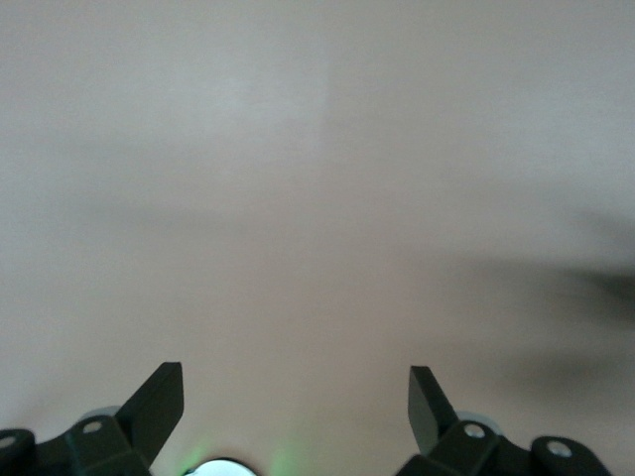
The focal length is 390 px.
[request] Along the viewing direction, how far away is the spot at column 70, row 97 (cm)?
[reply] 57.1 centimeters.
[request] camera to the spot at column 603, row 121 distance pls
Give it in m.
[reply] 0.461 meters or so.
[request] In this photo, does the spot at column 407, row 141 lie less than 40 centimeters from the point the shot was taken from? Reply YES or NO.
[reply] NO.
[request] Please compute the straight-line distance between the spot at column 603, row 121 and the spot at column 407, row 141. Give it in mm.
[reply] Estimated: 233 millimeters.
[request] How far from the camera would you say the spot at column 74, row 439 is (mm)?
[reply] About 99 millimeters from the camera.
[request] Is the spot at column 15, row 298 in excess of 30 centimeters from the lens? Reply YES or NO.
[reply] YES.
